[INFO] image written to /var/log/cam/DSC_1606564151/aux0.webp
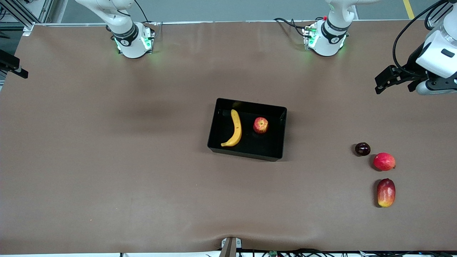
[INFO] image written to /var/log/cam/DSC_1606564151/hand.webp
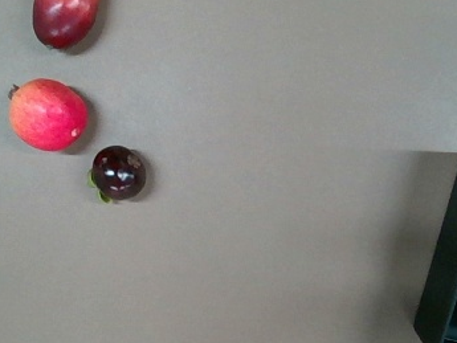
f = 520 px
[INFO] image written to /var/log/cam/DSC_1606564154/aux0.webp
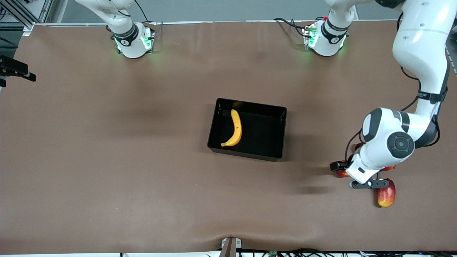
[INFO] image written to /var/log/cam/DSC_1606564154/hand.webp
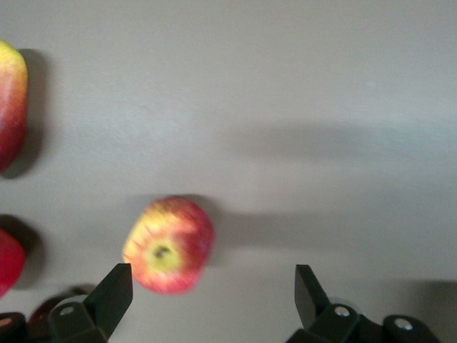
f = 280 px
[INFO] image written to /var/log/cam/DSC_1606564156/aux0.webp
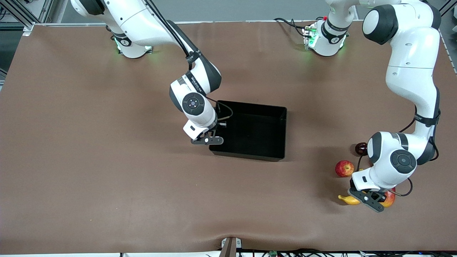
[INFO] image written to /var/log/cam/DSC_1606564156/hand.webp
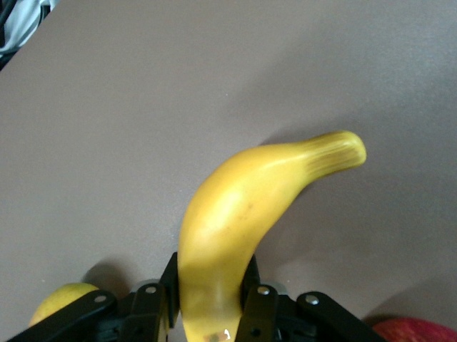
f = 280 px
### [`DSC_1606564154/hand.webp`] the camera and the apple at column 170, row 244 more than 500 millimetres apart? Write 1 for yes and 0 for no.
0

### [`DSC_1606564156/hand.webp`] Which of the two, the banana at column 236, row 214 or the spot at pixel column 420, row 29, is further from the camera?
the spot at pixel column 420, row 29

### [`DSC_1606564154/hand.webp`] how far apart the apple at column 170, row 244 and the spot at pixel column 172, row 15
192 millimetres

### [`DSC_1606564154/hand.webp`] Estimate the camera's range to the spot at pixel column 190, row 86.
245 millimetres

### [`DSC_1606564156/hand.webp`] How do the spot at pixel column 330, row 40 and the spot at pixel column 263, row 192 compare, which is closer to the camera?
the spot at pixel column 263, row 192

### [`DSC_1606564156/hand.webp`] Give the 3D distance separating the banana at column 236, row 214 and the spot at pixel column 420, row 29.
142 millimetres

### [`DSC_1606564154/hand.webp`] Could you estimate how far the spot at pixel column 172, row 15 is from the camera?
238 millimetres

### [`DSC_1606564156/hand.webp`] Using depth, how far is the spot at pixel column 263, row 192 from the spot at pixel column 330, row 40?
103 millimetres

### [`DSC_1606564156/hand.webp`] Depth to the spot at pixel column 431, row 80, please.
149 millimetres

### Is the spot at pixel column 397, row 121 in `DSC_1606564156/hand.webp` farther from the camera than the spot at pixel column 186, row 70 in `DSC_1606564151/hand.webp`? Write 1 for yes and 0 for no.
0

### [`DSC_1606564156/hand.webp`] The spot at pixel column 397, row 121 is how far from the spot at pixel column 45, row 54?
244 millimetres

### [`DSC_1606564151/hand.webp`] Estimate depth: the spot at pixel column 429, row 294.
575 millimetres

